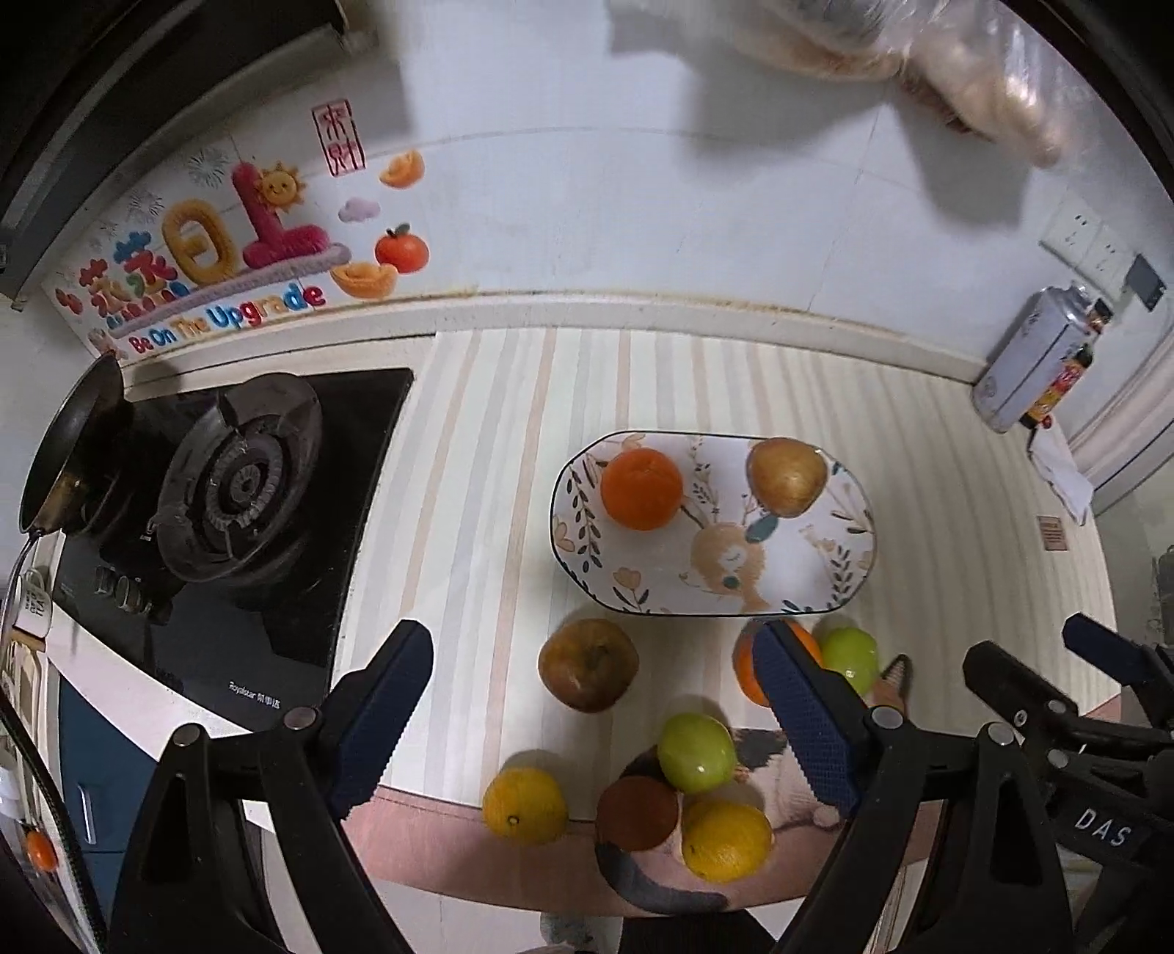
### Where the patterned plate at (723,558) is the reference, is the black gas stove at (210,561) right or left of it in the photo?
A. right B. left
B

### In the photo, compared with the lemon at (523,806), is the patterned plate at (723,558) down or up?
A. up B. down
A

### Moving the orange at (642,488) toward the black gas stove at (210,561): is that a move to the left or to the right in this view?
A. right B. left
B

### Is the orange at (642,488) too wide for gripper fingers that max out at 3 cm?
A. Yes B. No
A

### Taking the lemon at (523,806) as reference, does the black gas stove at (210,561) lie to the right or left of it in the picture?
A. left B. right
A

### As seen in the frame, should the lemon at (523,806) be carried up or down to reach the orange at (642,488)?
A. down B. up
B

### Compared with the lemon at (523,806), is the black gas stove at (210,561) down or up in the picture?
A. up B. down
A

